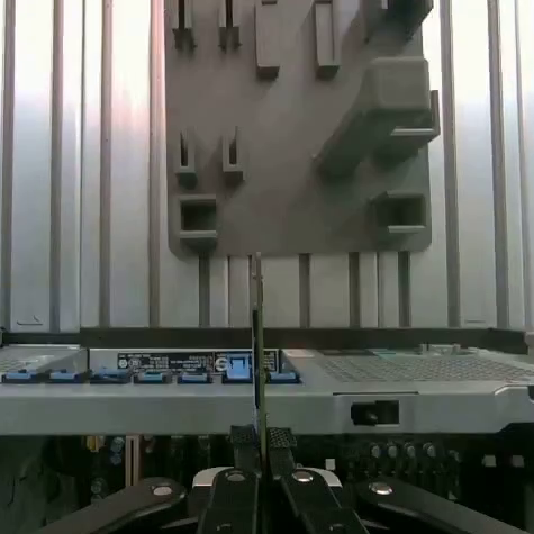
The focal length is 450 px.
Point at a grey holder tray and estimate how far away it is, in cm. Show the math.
Pixel: (302, 107)
Edges: (168, 128), (439, 128)
Size in the image = 439 - 168 = 271 px
True size ≈ 20.0 cm
Depth = focal length × true size / size in the image = 450 × 20.0 / 271 = 33.2 cm
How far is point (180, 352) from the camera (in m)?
0.33
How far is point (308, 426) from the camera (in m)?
0.18
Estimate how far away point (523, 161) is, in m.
0.35
